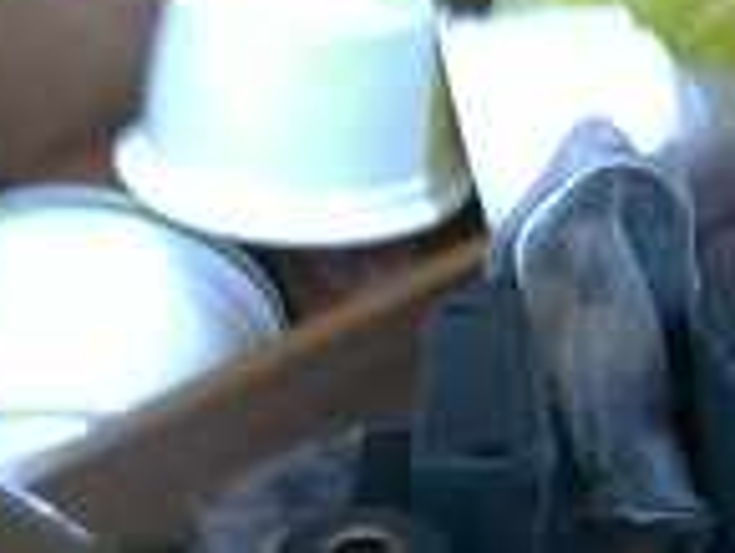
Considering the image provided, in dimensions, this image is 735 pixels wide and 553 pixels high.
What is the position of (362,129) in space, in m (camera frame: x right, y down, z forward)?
(0.000, -0.020, 0.151)

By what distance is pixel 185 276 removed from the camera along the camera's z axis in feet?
0.51

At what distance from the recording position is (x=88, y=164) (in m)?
0.19

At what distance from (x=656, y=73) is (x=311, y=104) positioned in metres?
0.05

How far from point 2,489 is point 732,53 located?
119 millimetres

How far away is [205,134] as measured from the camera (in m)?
0.15

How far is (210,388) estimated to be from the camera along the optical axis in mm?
129

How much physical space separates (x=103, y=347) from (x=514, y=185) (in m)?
0.06

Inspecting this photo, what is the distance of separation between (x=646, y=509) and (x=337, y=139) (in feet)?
0.25

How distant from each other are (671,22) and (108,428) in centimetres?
10.0

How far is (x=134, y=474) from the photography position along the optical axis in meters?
0.13

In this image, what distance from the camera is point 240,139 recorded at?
15.1cm

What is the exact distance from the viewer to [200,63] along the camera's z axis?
15.3cm

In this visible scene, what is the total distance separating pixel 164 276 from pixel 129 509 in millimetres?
34

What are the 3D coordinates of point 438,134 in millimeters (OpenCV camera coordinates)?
(10, -20, 156)

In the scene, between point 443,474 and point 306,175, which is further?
point 306,175

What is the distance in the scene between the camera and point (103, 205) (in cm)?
15.9

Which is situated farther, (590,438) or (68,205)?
(68,205)

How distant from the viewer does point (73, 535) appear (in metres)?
0.14

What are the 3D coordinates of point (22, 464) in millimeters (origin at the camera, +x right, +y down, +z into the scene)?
(-37, 21, 127)
